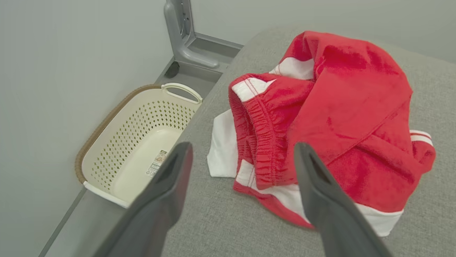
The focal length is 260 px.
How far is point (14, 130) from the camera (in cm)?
38.9
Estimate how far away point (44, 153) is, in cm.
45.3
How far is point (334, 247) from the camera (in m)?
0.07
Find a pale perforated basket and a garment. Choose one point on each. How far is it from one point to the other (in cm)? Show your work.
Pale perforated basket: pixel (128, 145), depth: about 65.7 cm
Garment: pixel (328, 101), depth: about 22.4 cm
Offset in the image plane: about 36.1 cm
Depth offset = 65.7 - 22.4 = 43.3 cm
Total distance = sqrt(offset in the image plane^2 + depth offset^2) = sqrt(36.1^2 + 43.3^2) = 56.4 cm
